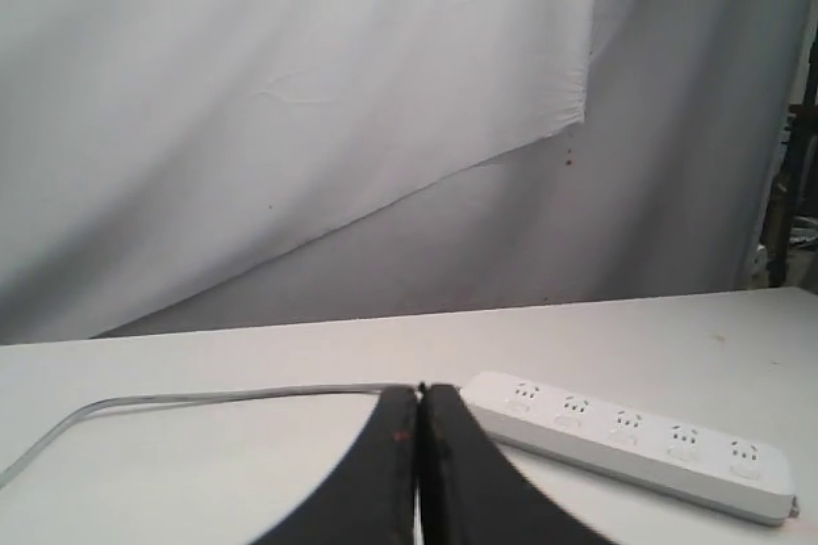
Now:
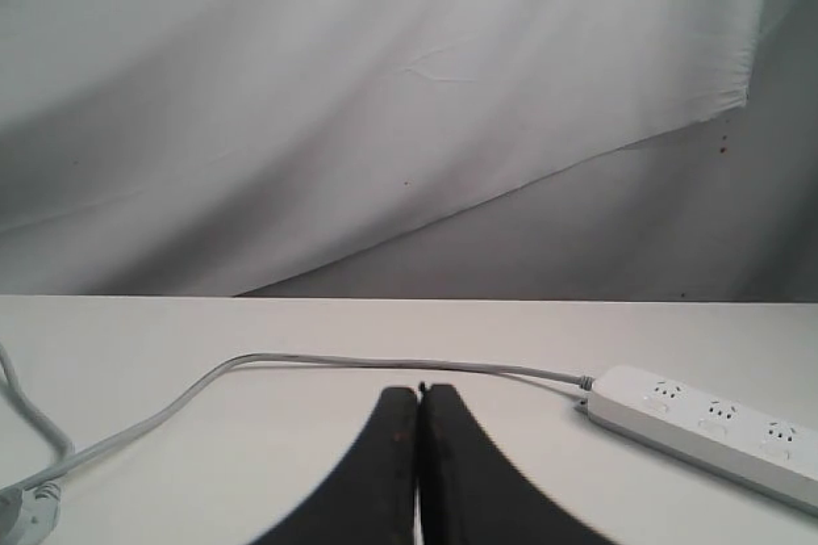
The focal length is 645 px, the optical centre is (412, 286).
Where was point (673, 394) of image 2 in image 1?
[533, 394]
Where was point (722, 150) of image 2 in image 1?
[568, 162]
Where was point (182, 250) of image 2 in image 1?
[26, 292]
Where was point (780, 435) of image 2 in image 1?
[627, 422]
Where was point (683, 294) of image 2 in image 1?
[546, 298]
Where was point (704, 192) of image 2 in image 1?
[556, 201]
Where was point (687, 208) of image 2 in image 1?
[542, 217]
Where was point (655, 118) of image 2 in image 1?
[506, 135]
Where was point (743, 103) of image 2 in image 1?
[581, 118]
